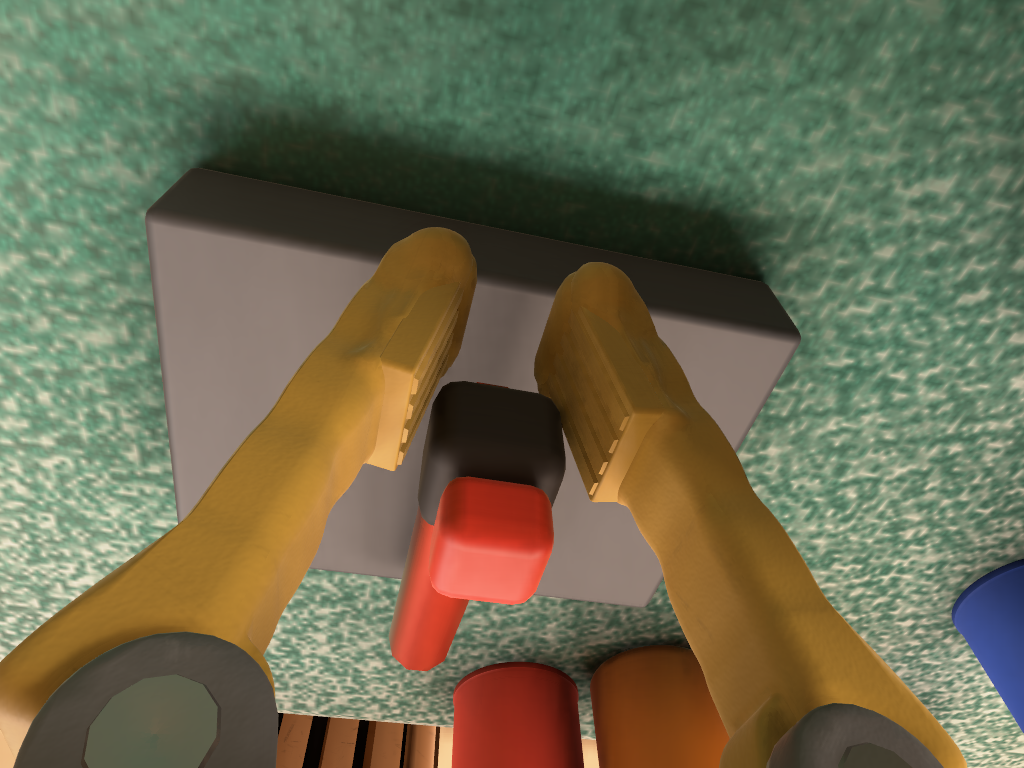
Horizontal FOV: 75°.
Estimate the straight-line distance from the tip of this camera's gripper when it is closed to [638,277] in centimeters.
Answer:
5.4

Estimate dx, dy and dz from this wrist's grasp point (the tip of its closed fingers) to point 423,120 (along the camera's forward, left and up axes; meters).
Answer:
(0.029, 0.021, 0.050)

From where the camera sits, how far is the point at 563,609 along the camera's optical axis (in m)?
0.29

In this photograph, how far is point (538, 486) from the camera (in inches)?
4.37

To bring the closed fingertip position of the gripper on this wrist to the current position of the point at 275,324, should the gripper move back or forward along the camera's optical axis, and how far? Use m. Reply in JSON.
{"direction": "forward", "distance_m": 0.028}

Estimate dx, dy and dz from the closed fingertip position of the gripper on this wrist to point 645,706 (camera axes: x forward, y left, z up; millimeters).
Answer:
(147, -57, -151)

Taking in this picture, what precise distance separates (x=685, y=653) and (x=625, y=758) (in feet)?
0.17

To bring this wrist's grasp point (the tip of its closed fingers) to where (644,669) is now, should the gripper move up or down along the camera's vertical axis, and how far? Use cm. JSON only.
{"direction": "down", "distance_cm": 14.0}

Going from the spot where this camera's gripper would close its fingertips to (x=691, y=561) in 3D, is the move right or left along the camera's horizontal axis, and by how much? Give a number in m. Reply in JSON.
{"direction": "right", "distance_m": 0.026}

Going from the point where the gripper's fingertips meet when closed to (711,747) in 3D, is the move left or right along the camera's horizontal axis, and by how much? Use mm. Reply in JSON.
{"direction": "right", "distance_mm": 81}

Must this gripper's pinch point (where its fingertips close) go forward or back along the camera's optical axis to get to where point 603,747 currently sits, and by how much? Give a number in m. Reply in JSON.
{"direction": "forward", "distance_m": 0.152}

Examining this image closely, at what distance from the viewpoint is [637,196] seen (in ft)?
0.58

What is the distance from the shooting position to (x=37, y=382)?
8.23 inches

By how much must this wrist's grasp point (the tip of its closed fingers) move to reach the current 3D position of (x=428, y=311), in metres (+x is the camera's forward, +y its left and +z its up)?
(-0.027, 0.012, -0.003)

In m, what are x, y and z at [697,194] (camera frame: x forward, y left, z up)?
(0.177, -0.049, 0.050)

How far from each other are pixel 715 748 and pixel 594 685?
0.06m

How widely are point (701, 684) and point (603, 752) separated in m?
0.05

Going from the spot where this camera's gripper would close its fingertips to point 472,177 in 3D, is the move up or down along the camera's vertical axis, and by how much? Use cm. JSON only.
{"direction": "up", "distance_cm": 3.8}

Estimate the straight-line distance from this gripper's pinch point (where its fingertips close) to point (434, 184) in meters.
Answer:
0.06

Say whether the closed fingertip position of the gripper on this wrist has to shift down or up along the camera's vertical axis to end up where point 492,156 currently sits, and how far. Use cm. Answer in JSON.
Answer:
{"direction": "up", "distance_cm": 4.3}
